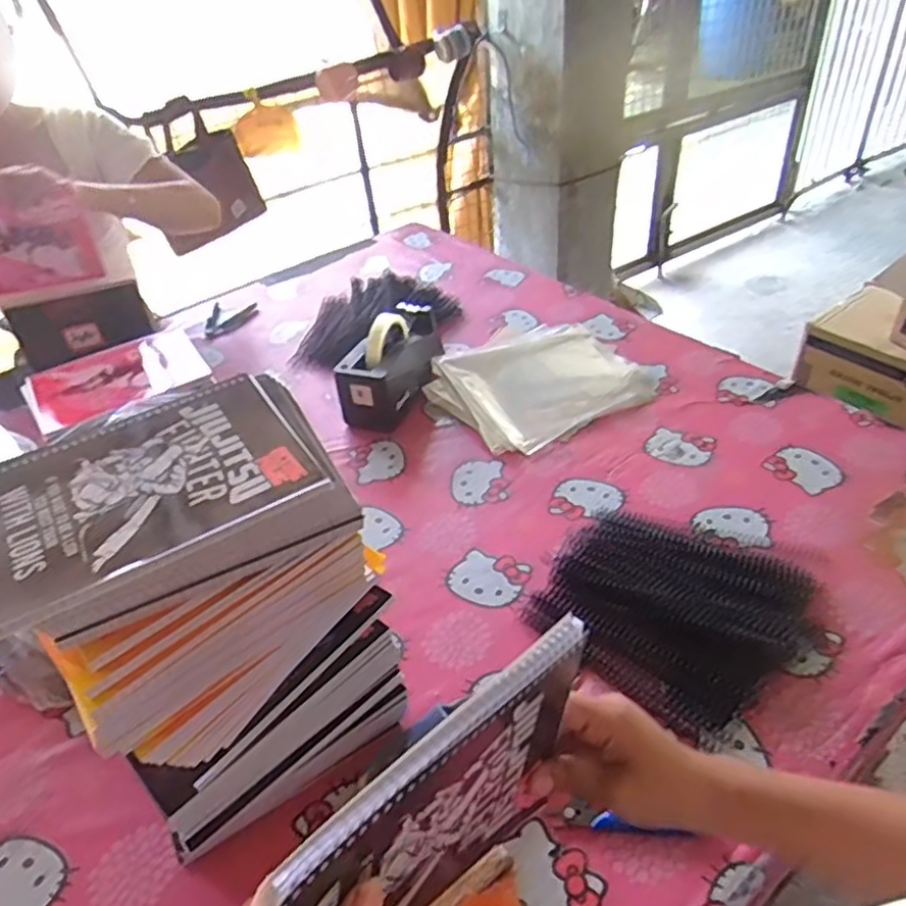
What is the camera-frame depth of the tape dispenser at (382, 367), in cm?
96.7
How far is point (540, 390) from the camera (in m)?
0.941
